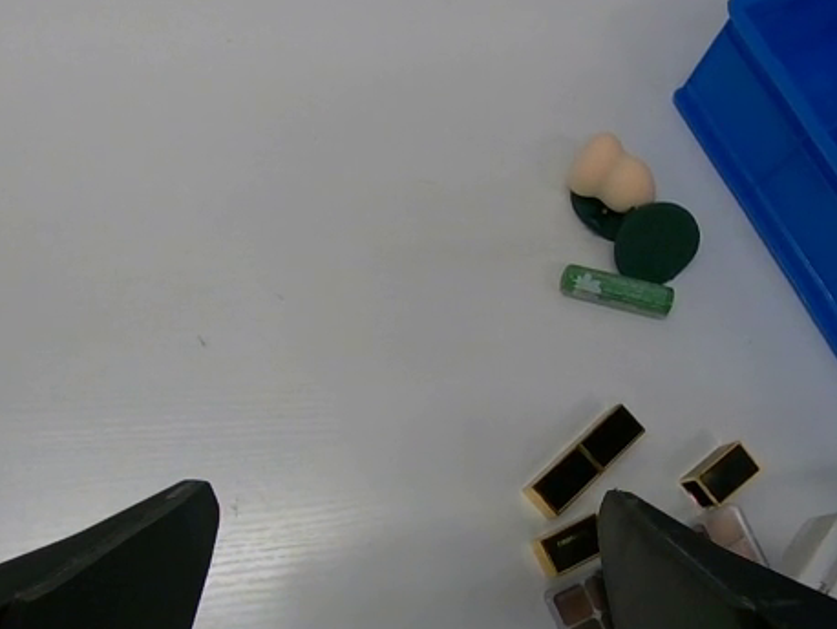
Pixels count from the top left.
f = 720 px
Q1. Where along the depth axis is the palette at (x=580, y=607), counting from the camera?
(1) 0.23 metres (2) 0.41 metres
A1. 2

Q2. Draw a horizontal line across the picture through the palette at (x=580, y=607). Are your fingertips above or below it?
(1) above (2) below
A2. 1

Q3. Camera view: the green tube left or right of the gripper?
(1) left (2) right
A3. 2

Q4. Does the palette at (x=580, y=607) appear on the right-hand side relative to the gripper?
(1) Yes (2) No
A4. 1

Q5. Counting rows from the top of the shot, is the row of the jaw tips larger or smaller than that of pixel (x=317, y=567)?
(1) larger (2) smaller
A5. 2

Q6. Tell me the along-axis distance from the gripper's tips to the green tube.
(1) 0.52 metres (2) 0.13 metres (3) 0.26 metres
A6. 3

